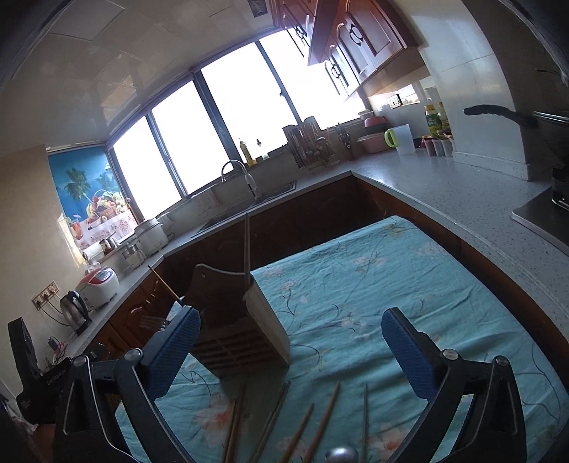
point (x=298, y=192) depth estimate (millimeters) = 1233
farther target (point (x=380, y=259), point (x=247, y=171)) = point (x=247, y=171)
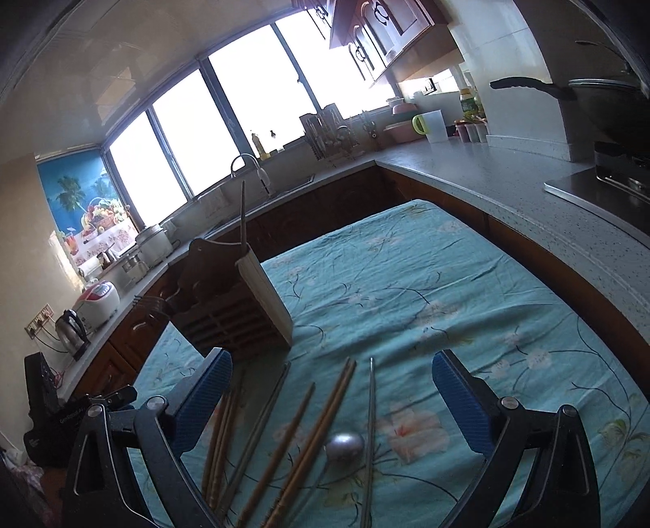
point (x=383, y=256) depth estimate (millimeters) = 432
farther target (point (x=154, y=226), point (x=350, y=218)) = point (x=154, y=226)
